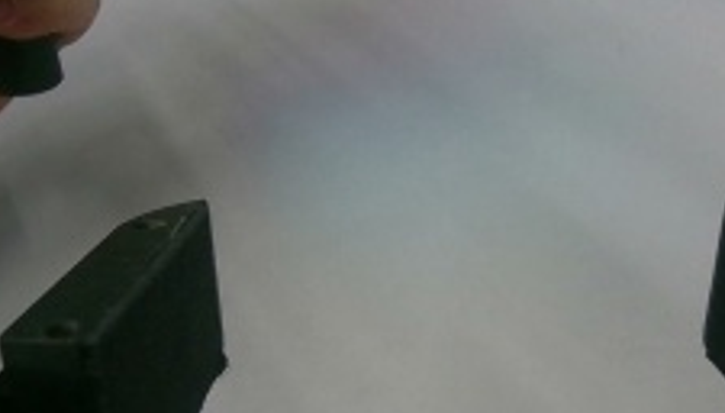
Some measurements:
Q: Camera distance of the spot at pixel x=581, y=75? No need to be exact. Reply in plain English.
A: In camera coordinates, the spot at pixel x=581, y=75 has a depth of 0.24 m.
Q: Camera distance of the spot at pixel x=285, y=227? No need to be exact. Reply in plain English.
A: In camera coordinates, the spot at pixel x=285, y=227 has a depth of 0.25 m.
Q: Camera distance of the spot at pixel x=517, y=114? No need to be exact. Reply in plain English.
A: In camera coordinates, the spot at pixel x=517, y=114 has a depth of 0.24 m.
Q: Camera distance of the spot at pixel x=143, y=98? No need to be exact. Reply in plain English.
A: In camera coordinates, the spot at pixel x=143, y=98 has a depth of 0.32 m.
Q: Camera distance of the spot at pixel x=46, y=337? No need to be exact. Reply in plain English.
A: In camera coordinates, the spot at pixel x=46, y=337 has a depth of 0.07 m.
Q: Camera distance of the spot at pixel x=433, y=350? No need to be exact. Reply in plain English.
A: In camera coordinates, the spot at pixel x=433, y=350 has a depth of 0.20 m.
